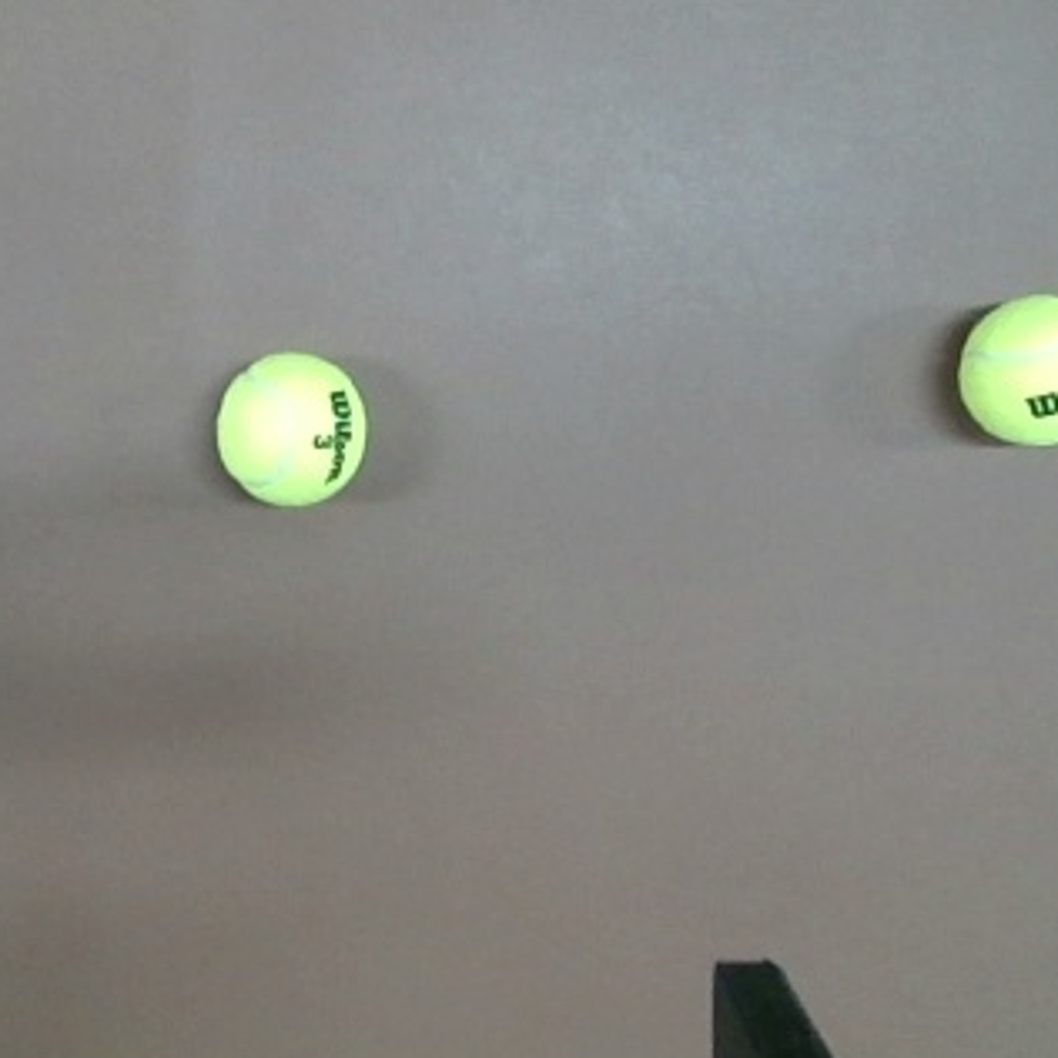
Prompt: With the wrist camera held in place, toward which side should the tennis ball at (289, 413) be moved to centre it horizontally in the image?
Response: right

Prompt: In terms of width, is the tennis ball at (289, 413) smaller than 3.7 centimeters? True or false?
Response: false

